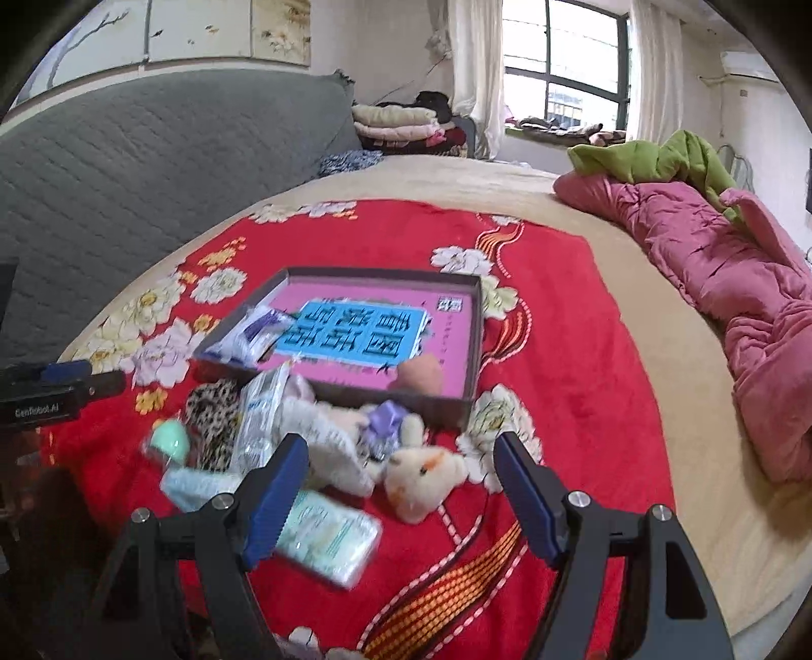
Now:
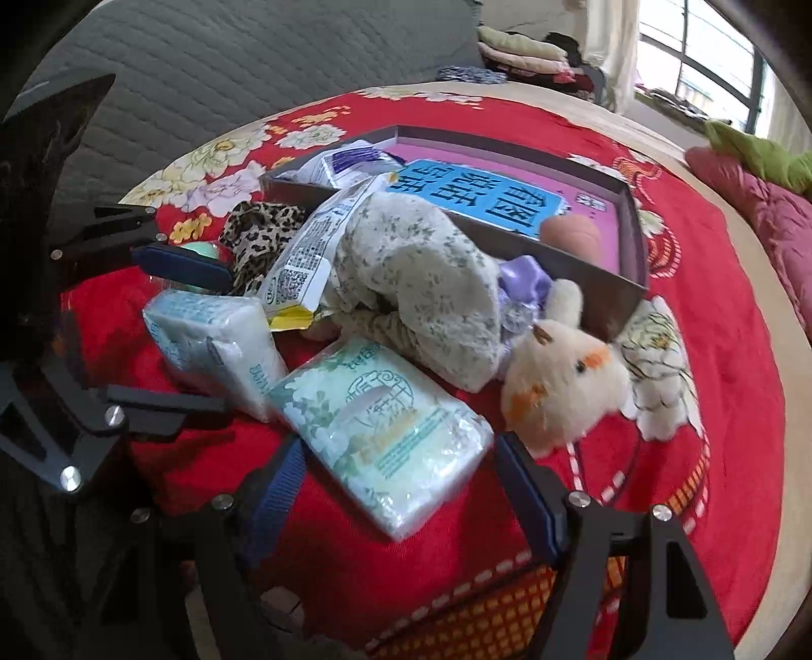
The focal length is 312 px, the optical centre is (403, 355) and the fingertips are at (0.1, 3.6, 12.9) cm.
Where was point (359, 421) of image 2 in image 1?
[309, 535]
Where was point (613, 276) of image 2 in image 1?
[447, 398]
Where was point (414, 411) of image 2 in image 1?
[335, 523]
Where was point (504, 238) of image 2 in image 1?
[371, 392]
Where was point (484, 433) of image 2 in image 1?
[375, 525]
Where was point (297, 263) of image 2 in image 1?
[251, 447]
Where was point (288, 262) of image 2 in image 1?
[246, 447]
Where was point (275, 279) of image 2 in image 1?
[241, 458]
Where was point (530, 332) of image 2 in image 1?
[388, 460]
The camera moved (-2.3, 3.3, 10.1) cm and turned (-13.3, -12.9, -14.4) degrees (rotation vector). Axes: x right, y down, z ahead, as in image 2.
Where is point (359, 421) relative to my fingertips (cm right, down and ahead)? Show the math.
In image 1: (309, 535)
Lens distortion: too large to triangulate
Depth ≈ 10.7 cm
Right of the camera = (x - centre x) * depth / focal length = (359 - 403) * 10.7 / 312 = -1.5 cm
Down from the camera = (y - centre y) * depth / focal length = (421 - 355) * 10.7 / 312 = 2.3 cm
Offset = (right, down, depth) - fingertips = (-1.5, 2.3, 10.7) - (0.1, 3.6, 12.9) = (-1.6, -1.3, -2.2) cm
Would the fingertips close on that exact spot? no
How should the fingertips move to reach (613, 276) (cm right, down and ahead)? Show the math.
In image 1: (447, 398)
Lens distortion: too large to triangulate
Depth ≈ 12.7 cm
Right of the camera ≈ 10.6 cm
Down from the camera ≈ -4.0 cm
Offset = (right, down, depth) - fingertips = (10.6, -4.0, 12.7) - (0.1, 3.6, 12.9) = (10.5, -7.6, -0.2) cm
Would the fingertips close on that exact spot? no
